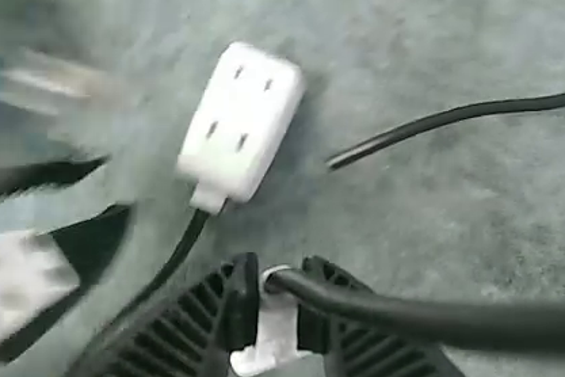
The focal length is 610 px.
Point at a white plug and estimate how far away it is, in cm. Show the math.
Location: (255, 88)
Endpoints: (202, 208), (270, 56)
Apparent span = sqrt((270 - 202)**2 + (208 - 56)**2) = 167 px
Real span ~ 6.6 cm
Depth = focal length * real span / apparent span = 610 * 6.6 / 167 = 24.1 cm
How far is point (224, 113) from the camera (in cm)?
24.1
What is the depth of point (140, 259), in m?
0.246
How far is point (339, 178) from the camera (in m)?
0.248
